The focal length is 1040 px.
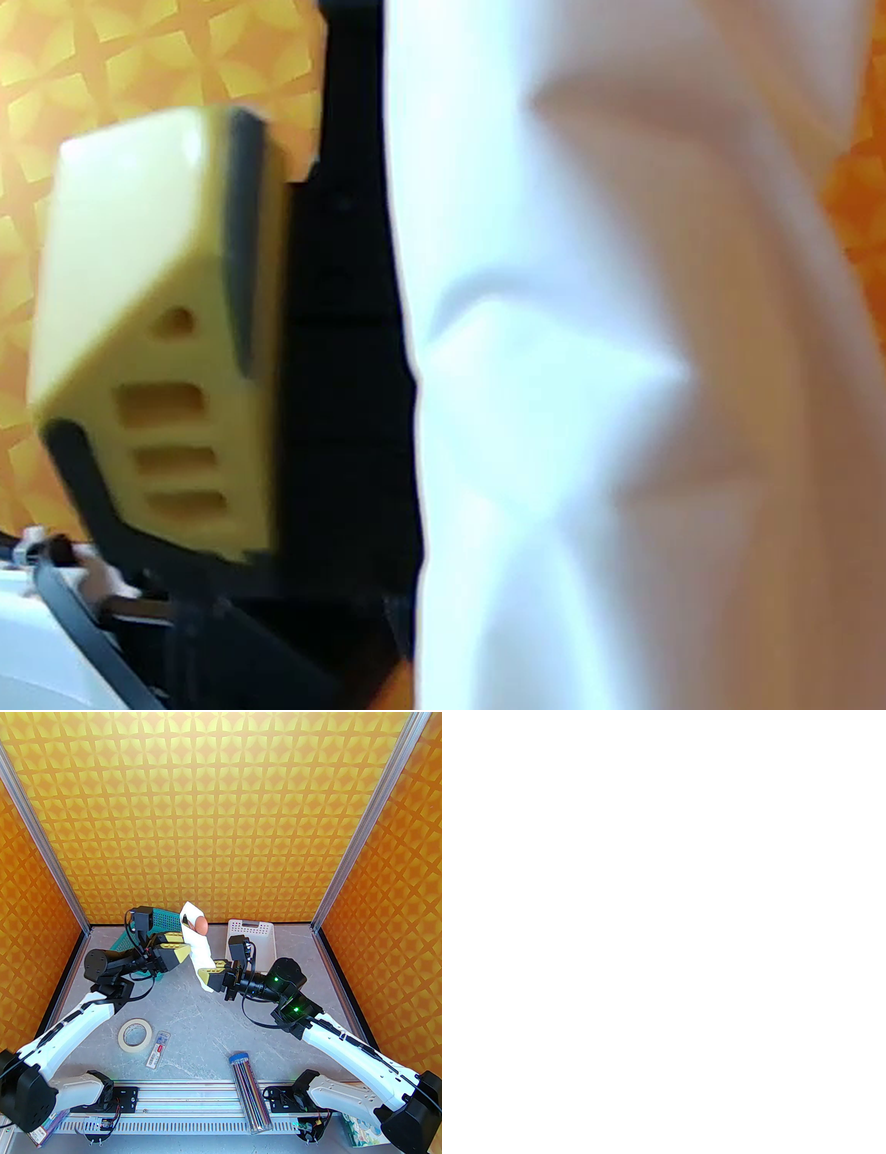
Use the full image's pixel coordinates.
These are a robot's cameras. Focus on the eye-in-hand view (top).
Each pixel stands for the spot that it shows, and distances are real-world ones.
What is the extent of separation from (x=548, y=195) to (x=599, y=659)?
0.025 m

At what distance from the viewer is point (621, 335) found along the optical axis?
0.181 feet

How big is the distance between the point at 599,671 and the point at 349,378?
0.117 m

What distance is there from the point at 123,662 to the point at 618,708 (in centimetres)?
24.9

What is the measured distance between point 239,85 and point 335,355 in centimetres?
55.1

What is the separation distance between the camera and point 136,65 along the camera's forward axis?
66.1 cm

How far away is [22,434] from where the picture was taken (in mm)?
670

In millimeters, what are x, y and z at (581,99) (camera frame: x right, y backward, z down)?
(8, -58, -15)

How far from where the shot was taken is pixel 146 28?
2.162ft

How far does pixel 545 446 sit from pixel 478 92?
0.83 inches

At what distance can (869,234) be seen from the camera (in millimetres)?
723

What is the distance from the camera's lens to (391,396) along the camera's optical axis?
16.5cm

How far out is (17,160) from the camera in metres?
0.655

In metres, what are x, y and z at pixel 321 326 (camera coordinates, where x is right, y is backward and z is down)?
(-0.020, -0.167, -0.005)

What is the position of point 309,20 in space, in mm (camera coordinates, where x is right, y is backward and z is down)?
(-95, -674, -231)

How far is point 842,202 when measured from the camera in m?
0.718

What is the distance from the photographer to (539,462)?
0.054 metres
